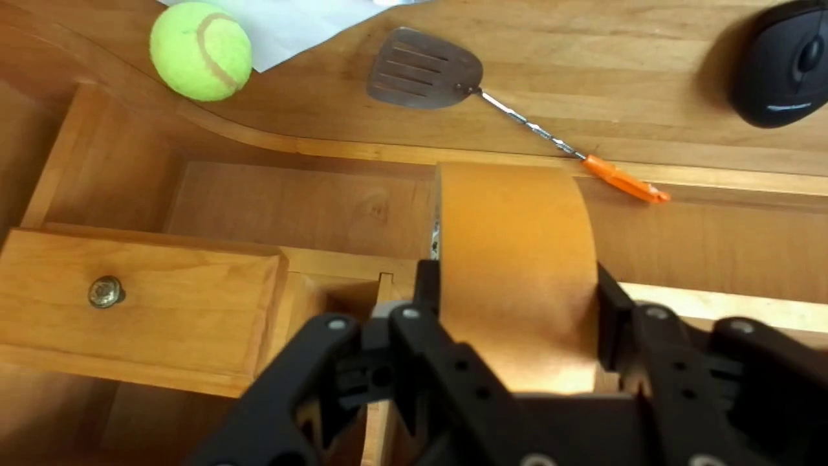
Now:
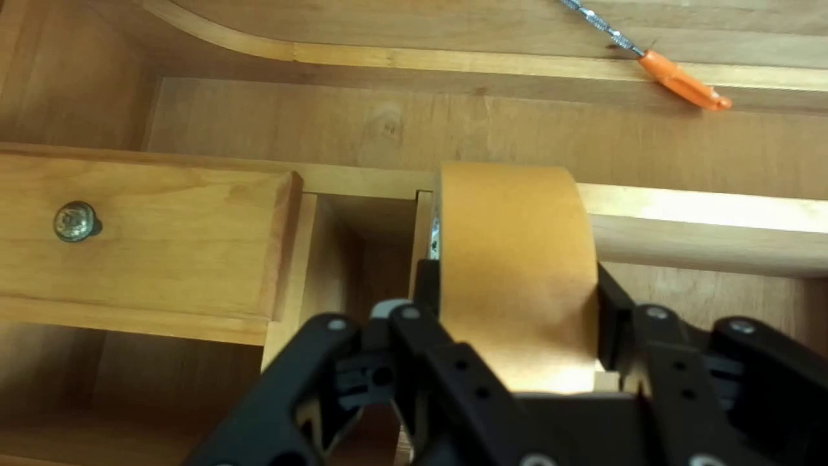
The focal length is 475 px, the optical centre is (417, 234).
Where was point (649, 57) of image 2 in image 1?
[590, 160]
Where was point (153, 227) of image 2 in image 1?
[165, 297]
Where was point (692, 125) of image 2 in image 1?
[640, 214]
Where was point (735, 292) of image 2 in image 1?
hidden
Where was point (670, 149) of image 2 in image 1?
[621, 234]
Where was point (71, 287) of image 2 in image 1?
[96, 345]
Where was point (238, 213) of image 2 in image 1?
[233, 288]
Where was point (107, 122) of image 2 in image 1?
[139, 201]
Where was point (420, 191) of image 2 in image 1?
[383, 274]
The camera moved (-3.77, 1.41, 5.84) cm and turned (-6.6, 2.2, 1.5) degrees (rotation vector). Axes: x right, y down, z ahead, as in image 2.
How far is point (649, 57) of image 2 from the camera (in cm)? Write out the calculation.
In image 1: (590, 160)
Lens distortion: small
Without the rotation = (590, 160) rotated by (6.6, -2.2, -1.5) degrees = (571, 100)
Parallax in x = 571 - 649 = -78 px
Pixels from centre = 571 - 417 = 154 px
Depth = (focal length * move right - pixels from centre * move ahead) / parallax = (475 * (-3.77) - 154 * 5.84) / (-78) = (-1790.75 - 899.36) / (-78) = -2690.11 / (-78) = 34.5 cm
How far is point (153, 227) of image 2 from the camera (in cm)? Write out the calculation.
In image 1: (165, 297)
Lens distortion: small
Without the rotation = (165, 297) rotated by (6.6, -2.2, -1.5) degrees = (145, 250)
Parallax in y = 250 - 227 = 23 px
Pixels from centre = 250 - 234 = 16 px
Depth = (focal length * move down - pixels from centre * move ahead) / parallax = (475 * 1.41 - 16 * 5.84) / 23 = (669.75 - 93.44) / 23 = 576.31 / 23 = 25.1 cm
